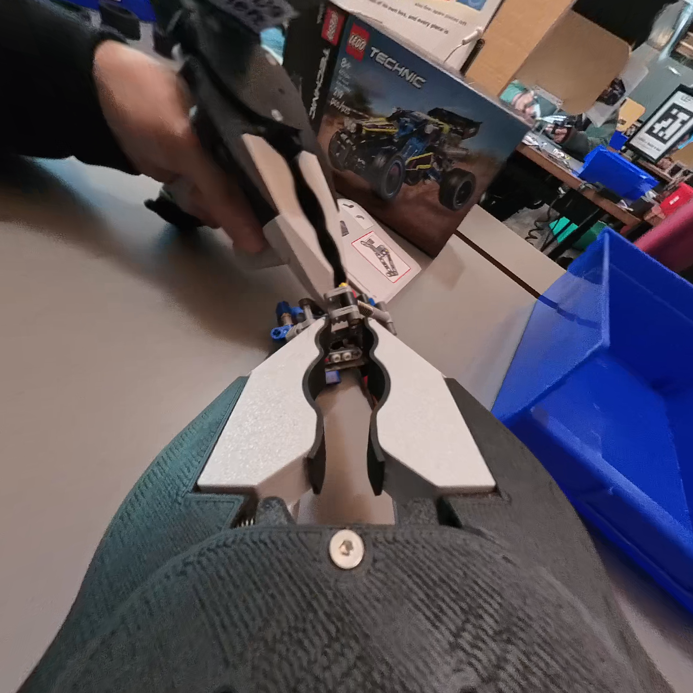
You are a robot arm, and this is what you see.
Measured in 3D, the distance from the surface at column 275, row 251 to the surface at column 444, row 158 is 225 mm.
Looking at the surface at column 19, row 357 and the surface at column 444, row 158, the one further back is the surface at column 444, row 158.
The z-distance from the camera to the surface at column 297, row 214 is 164 mm.
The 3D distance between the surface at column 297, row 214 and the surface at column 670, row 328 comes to 432 mm.
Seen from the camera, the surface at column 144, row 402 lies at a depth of 148 mm.
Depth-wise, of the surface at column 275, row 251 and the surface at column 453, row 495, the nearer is the surface at column 453, row 495.
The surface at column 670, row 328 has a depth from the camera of 330 mm.
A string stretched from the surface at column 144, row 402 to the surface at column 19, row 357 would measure 59 mm.
